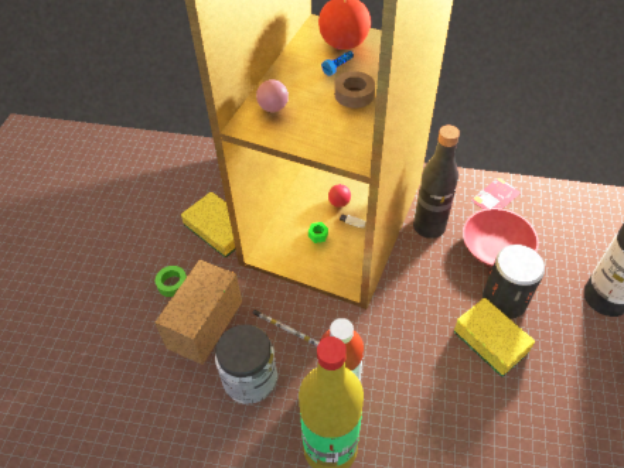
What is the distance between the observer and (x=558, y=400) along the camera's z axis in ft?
2.904

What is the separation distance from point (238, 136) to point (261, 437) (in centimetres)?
42.6

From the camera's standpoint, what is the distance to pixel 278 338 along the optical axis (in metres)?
0.958

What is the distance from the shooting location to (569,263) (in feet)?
3.388

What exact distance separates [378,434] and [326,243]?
0.338 metres

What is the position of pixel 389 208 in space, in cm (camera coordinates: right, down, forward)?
(11.6, -3.8, 88.6)

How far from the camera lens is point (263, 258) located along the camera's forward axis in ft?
3.406

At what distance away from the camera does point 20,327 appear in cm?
98.2

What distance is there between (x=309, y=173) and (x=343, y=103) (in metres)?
0.346

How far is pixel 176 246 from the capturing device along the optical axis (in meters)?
1.073

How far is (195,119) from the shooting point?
8.754 ft

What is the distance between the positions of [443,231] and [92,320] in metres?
0.615

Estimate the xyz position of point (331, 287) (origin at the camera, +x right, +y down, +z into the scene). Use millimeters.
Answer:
(33, 89, 998)

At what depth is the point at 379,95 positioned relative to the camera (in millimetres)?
636

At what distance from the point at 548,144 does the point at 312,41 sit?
190.6 cm

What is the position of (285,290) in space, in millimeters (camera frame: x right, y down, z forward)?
(-45, 95, 1013)

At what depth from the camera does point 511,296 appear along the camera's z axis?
91.3 centimetres
